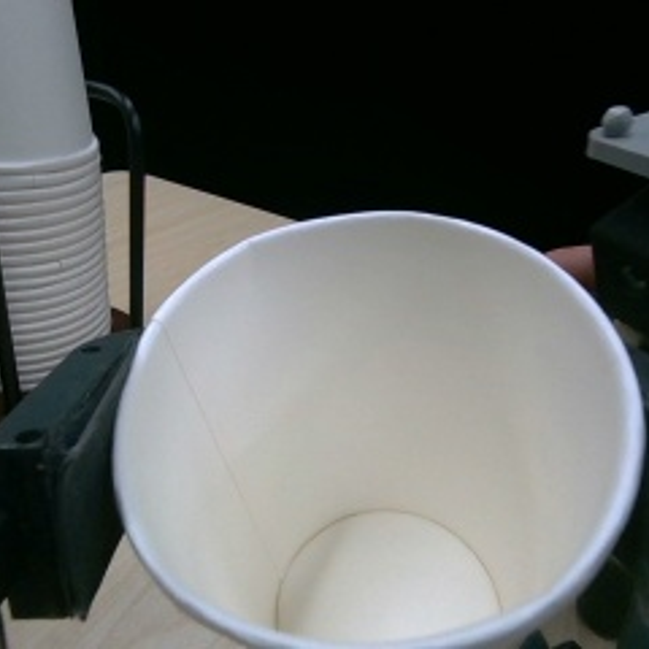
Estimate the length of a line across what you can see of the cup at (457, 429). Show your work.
Actual span ≈ 6.4 cm
Edges: (117, 429), (642, 429)
Span in the image = 642 − 117 = 525 px
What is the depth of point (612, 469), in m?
0.069
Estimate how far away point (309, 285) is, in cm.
9.9
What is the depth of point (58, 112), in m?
0.211
